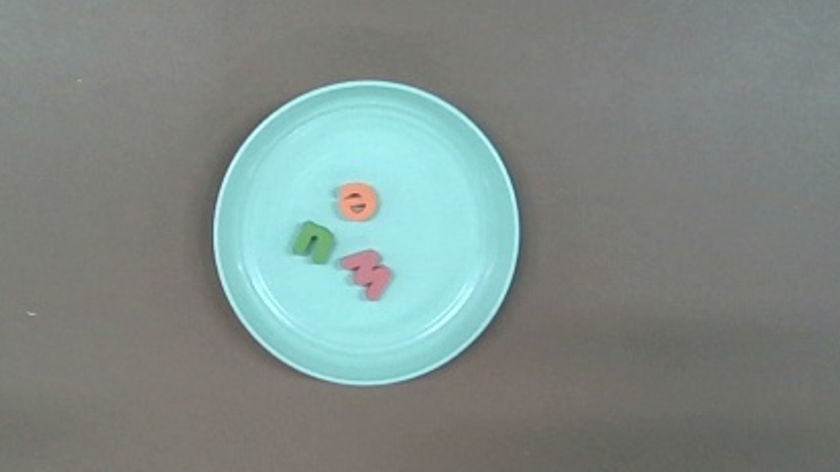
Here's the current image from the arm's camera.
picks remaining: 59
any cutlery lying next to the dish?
No, there's no cutlery in view.
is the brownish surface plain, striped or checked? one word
Plain
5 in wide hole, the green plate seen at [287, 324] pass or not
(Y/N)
N
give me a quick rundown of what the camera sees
A round plate in pale turquoise sits on a plain brownish-grey surface. Three small letter-shaped pieces, one orange, one green and one pink, lie close together on it. Nothing else of note is around the plate.
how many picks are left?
59 picks
